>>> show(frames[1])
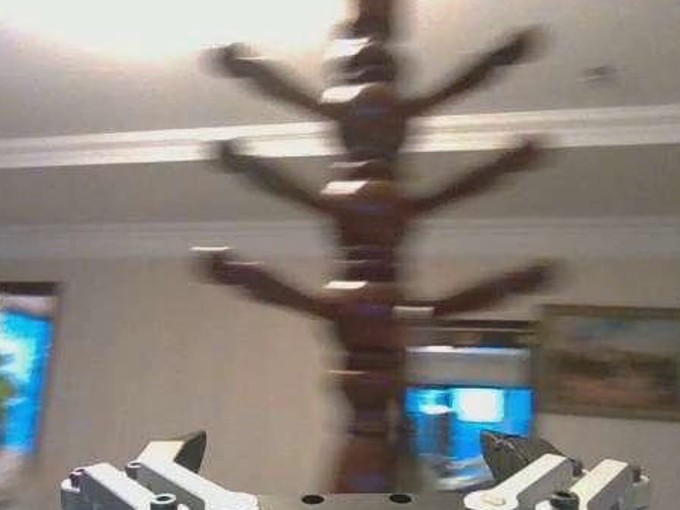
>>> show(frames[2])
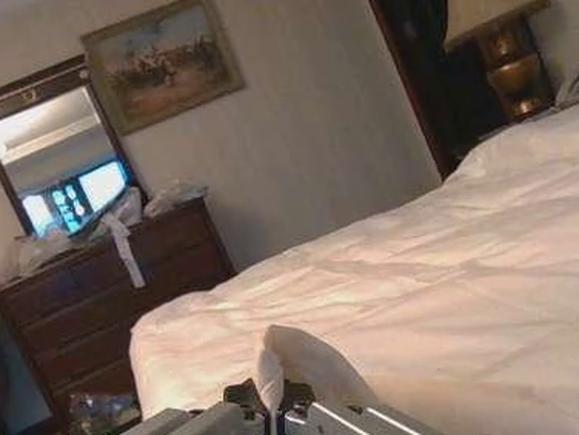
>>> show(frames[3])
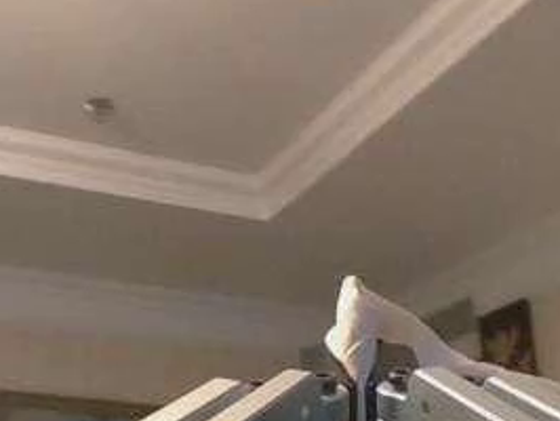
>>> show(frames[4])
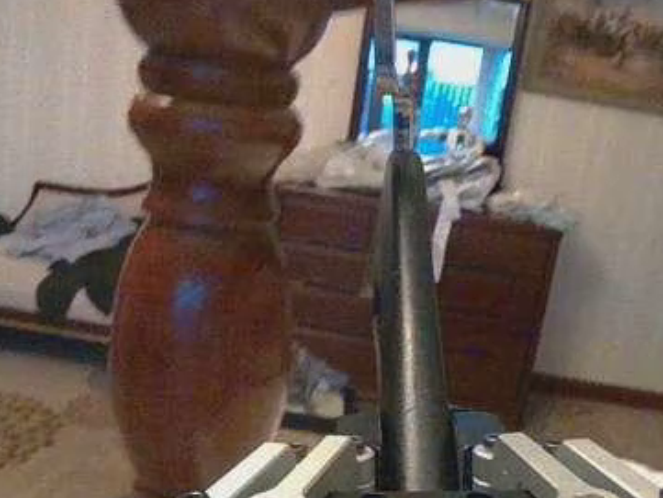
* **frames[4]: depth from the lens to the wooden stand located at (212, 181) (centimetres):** 30
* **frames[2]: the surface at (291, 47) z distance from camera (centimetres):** 384
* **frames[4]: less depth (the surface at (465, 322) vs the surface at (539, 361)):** surface at (465, 322)
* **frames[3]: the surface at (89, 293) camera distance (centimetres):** 333
